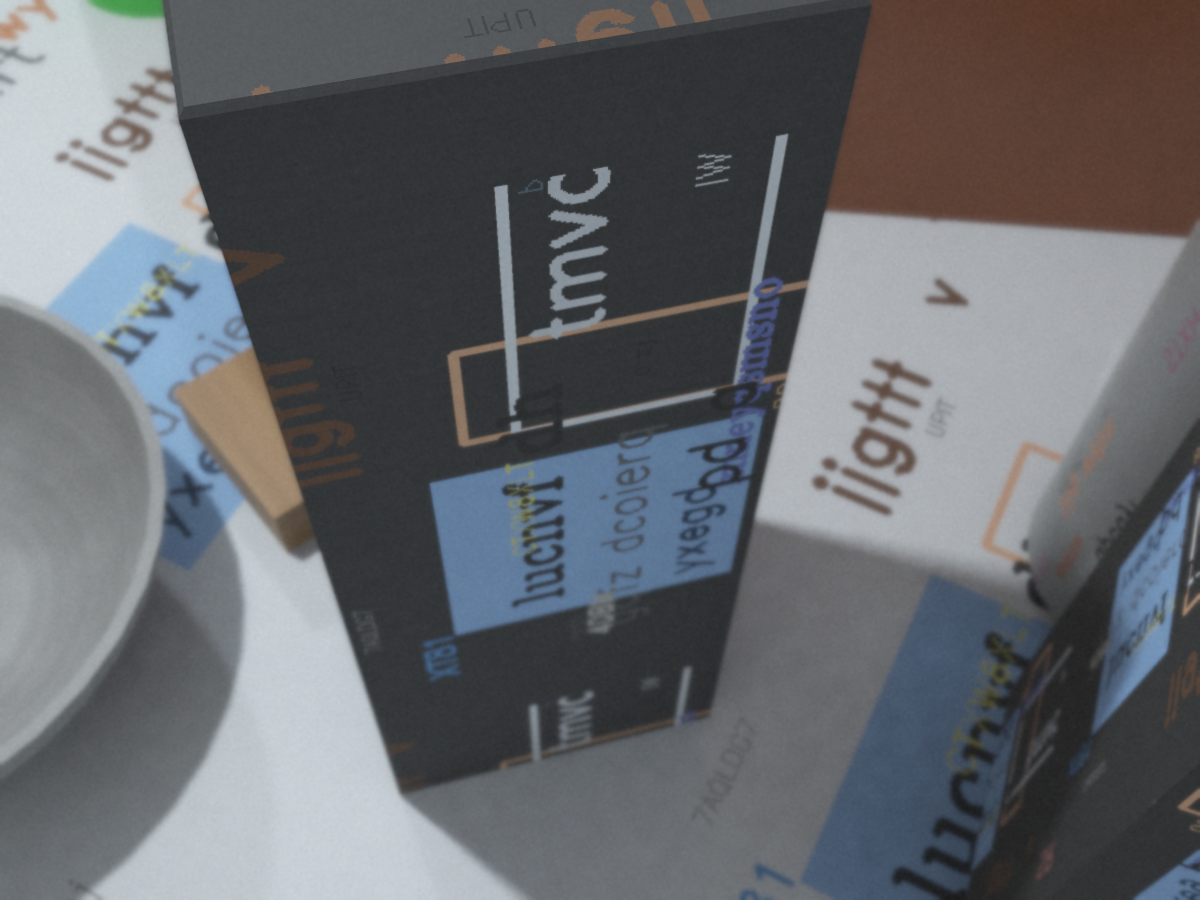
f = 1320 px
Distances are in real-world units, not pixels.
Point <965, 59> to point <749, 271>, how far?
196 millimeters

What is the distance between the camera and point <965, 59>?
331 millimeters

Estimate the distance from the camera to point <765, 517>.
324 millimeters

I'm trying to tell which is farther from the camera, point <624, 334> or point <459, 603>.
point <459, 603>

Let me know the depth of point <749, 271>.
166 millimeters

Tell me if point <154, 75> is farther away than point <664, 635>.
yes

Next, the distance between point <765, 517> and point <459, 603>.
123 millimeters

